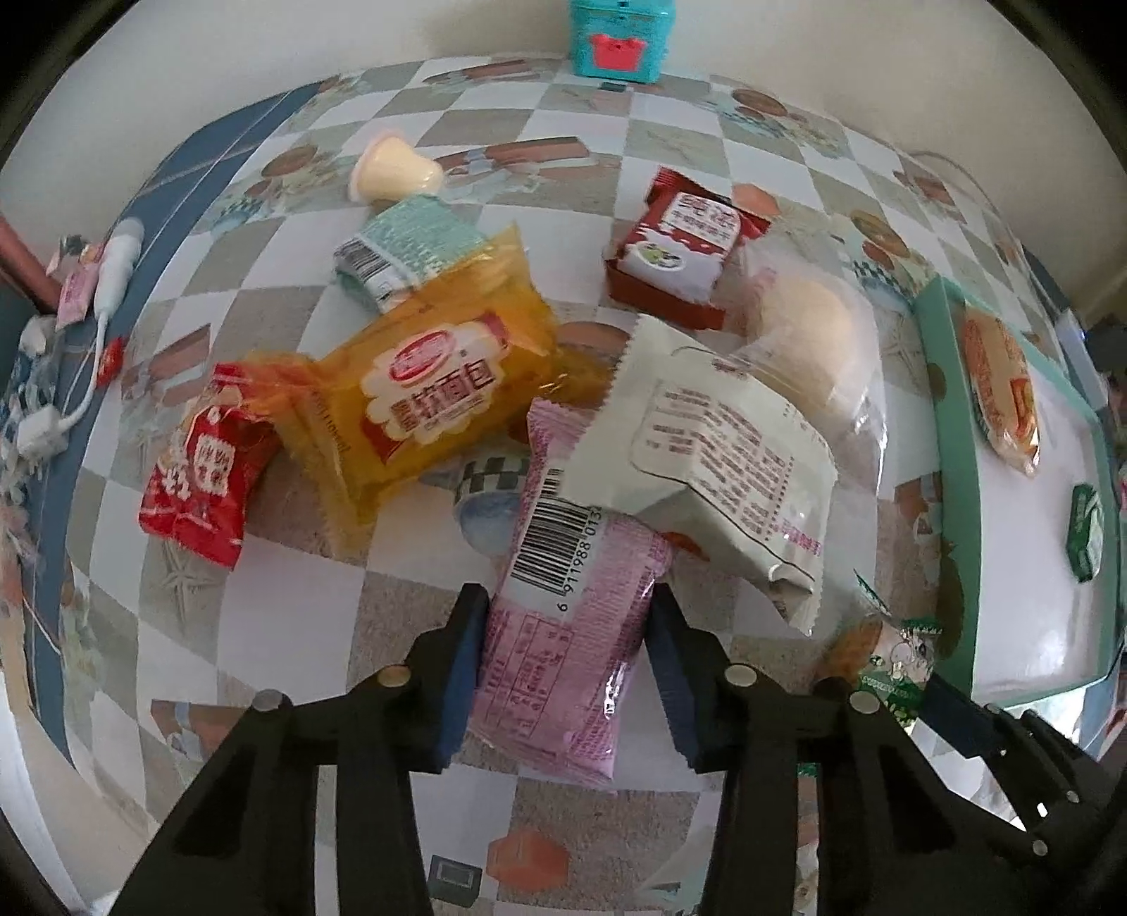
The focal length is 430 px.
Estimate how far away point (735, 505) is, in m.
0.097
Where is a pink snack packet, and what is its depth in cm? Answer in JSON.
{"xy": [569, 605], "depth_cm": 10.6}
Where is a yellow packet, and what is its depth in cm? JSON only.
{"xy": [459, 361], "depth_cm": 11.6}
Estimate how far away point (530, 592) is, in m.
0.107
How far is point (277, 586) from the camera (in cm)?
13.9
